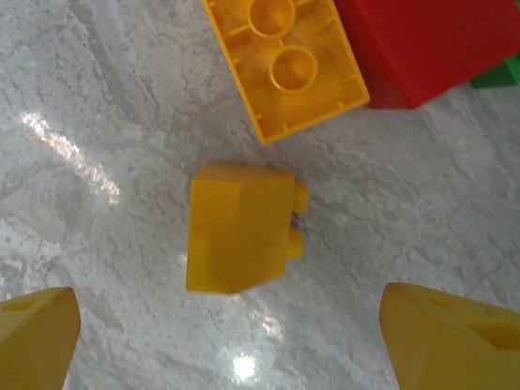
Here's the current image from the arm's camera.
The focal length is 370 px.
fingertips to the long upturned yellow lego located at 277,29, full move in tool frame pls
right 1.4 cm / up 6.2 cm / forward 4.4 cm
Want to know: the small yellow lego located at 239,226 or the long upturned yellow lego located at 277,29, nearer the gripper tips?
the small yellow lego
